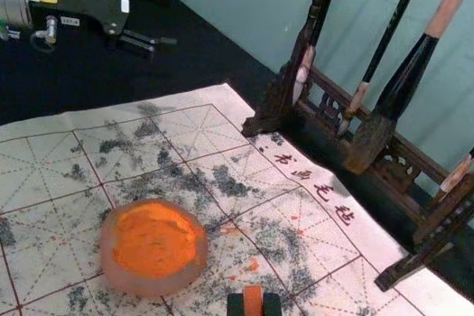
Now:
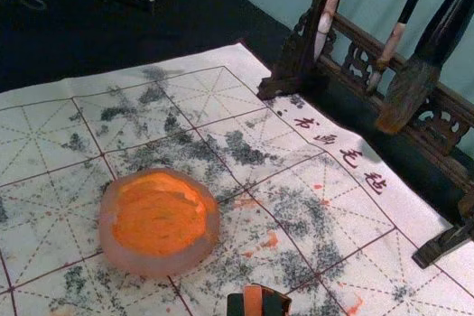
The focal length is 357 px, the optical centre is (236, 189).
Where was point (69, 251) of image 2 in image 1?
[72, 273]
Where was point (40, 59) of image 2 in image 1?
[42, 92]
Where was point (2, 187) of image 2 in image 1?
[9, 212]
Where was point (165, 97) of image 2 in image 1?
[158, 132]
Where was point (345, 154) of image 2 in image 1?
[318, 189]
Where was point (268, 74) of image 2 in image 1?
[252, 113]
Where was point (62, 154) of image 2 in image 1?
[64, 183]
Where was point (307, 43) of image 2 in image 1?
[286, 90]
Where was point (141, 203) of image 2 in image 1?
[138, 230]
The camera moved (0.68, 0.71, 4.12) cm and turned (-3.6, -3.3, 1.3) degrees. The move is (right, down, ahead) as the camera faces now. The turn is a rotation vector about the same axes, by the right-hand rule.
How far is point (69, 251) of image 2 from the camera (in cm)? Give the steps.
Match in image 1: (72, 273)
Lens distortion: small
Without the rotation = (72, 273) rotated by (3.6, 3.3, -1.3) degrees = (100, 251)
Shift in x = 100 − 69 = 31 px
Pixels from centre = 100 − 236 = -136 px
Depth = (focal length × move right − pixels from centre × move ahead) / shift = (357 × 0.68 − (-136) × 4.12) / 31 = (242.76 − (-560.32)) / 31 = 803.08 / 31 = 25.9 cm
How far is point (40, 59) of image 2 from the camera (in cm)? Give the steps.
Match in image 1: (42, 92)
Lens distortion: small
Without the rotation = (42, 92) rotated by (3.6, 3.3, -1.3) degrees = (62, 75)
Shift in x = 62 − 40 = 22 px
Pixels from centre = 62 − 236 = -174 px
Depth = (focal length × move right − pixels from centre × move ahead) / shift = (357 × 0.68 − (-174) × 4.12) / 22 = (242.76 − (-716.88)) / 22 = 959.64 / 22 = 43.6 cm
